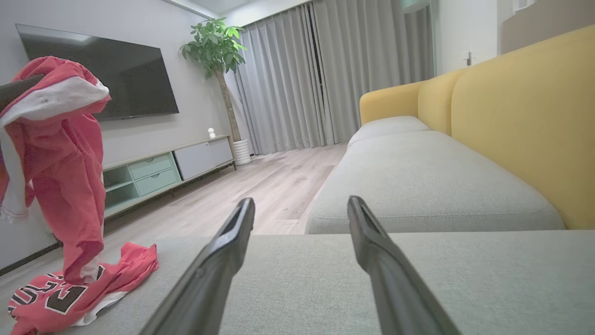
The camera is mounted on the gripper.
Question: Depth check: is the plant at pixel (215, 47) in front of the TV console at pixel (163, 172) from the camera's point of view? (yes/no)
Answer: No.

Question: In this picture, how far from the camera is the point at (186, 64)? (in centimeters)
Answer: 289.0

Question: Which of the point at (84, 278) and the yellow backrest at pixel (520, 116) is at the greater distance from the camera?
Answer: yellow backrest at pixel (520, 116)

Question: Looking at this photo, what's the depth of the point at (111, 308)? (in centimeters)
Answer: 33.5

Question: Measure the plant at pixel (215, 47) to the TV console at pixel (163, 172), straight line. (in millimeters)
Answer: 1795

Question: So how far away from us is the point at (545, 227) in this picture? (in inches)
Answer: 17.4

